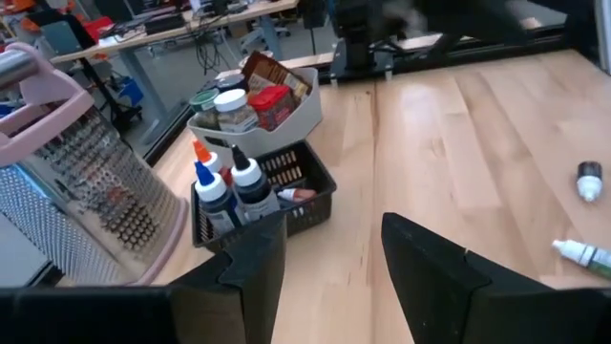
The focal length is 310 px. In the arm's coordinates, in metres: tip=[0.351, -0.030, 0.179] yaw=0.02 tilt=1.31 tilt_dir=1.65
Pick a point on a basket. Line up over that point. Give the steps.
Basket: pixel (316, 207)
Where the gripper would land: below the picture
Gap right in the picture ≈ -0.031 m
Gap up in the picture ≈ 0.173 m
Picture right, in the arm's axes = (cos(yaw), sin(yaw)) = (cos(0.02), sin(0.02)) = (1.000, 0.020)
Picture up, in the arm's axes = (-sin(yaw), cos(yaw)) = (-0.020, 1.000)
Move = gap right * picture right + gap up * picture up = -0.031 * (1.000, 0.020) + 0.173 * (-0.020, 1.000) = (-0.034, 0.172) m
New position = tip + move = (0.351, -0.030) + (-0.034, 0.172) = (0.317, 0.142) m
Length of the move = sqrt((-0.034)^2 + 0.172^2) = 0.175 m
Lined up to begin with (within 0.02 m)? 0.175 >= 0.02, so no
